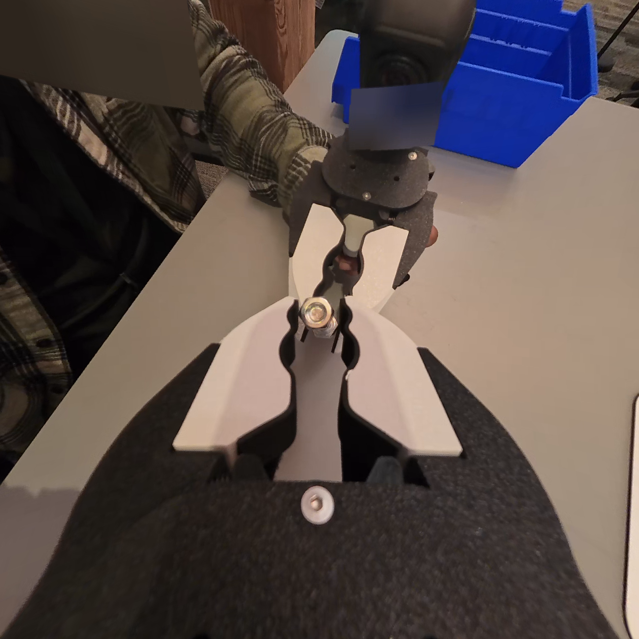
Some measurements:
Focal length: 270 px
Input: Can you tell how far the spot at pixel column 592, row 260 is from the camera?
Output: Around 13.2 inches.
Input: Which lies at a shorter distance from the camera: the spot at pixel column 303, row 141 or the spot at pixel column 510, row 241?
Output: The spot at pixel column 303, row 141.
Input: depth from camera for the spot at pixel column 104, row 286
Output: Around 12.5 inches.
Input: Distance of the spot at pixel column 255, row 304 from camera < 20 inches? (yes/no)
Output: Yes.
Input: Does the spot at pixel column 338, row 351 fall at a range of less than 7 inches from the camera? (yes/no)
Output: No.
